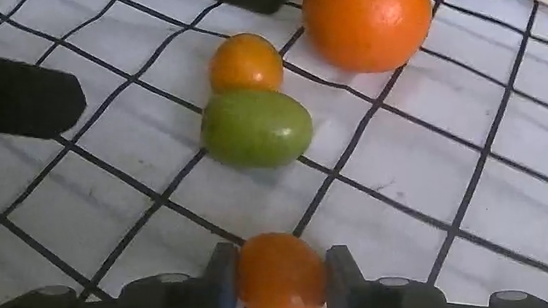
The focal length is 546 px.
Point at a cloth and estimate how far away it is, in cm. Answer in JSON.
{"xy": [541, 145], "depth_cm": 20.1}
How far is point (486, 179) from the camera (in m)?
0.191
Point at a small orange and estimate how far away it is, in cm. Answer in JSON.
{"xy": [245, 62], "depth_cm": 19.9}
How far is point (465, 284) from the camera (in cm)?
16.4
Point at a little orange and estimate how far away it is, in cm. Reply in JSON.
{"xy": [280, 278], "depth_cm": 13.7}
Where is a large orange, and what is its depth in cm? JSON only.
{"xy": [367, 9], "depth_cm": 19.4}
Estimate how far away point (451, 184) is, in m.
0.190
